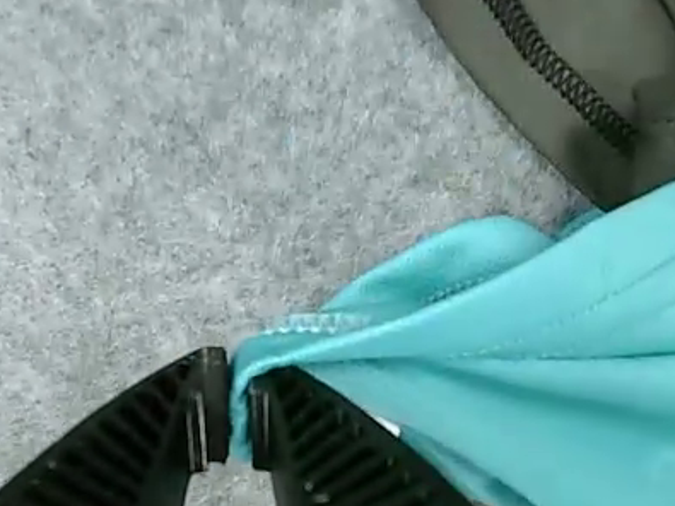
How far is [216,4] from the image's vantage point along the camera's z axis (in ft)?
0.56

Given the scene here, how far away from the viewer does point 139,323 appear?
18.9 cm

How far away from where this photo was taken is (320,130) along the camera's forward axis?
0.18 meters

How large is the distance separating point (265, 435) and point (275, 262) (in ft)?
0.23

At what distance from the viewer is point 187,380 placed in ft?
0.41

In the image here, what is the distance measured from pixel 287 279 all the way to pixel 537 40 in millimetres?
78

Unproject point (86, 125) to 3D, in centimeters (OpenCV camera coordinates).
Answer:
(-5.8, -2.9, 17.5)

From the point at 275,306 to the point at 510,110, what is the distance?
0.07m

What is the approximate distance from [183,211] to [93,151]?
2.5 centimetres

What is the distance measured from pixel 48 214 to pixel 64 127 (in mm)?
21

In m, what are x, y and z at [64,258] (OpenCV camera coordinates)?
(-0.066, 0.001, 0.183)

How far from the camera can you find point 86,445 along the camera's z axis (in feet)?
0.34

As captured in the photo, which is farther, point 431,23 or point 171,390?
point 431,23

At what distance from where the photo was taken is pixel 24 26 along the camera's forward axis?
16.8 centimetres

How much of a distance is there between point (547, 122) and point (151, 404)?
0.374 ft

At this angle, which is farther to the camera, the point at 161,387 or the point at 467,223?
the point at 467,223

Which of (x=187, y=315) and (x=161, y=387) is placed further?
(x=187, y=315)

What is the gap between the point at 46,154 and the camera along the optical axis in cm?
17.6

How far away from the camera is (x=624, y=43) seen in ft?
0.59

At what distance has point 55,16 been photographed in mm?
168

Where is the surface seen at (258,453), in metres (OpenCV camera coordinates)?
(-0.013, 0.032, 0.124)
